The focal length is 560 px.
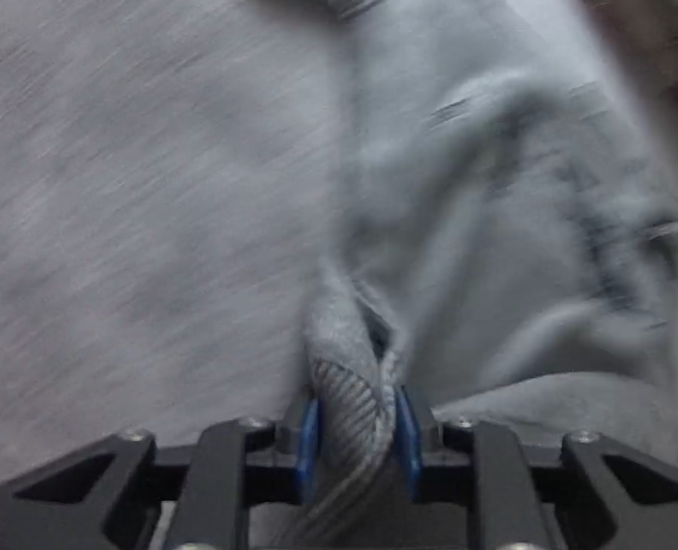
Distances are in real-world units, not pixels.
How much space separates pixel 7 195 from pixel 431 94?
25.6 cm

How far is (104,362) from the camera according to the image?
155mm

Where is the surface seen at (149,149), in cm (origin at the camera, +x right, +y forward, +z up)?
(-7.1, 19.5, 4.6)

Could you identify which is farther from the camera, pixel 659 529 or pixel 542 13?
pixel 542 13

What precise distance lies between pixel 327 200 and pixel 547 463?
0.172 m

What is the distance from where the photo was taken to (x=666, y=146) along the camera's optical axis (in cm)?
84.5

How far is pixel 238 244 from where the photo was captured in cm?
20.5

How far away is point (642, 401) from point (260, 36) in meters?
0.254

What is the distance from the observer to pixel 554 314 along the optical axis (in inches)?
12.25

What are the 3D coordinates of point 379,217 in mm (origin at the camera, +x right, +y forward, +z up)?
(18, 251, 26)

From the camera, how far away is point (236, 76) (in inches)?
9.37

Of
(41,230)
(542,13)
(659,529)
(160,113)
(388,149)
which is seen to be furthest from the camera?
(542,13)

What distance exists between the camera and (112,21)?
20.3 cm

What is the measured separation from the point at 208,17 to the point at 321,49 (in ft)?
0.230

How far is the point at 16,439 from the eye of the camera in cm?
12.9

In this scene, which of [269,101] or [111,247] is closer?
[111,247]

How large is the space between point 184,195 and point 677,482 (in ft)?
0.585

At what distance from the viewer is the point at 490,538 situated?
0.064 m

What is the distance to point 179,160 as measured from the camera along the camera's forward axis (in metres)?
0.203

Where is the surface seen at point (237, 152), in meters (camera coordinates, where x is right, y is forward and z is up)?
(-0.042, 0.223, 0.050)

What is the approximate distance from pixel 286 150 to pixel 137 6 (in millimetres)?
96

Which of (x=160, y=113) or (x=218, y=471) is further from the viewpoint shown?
(x=160, y=113)

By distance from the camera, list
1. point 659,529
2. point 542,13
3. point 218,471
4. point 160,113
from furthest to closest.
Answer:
point 542,13
point 160,113
point 218,471
point 659,529
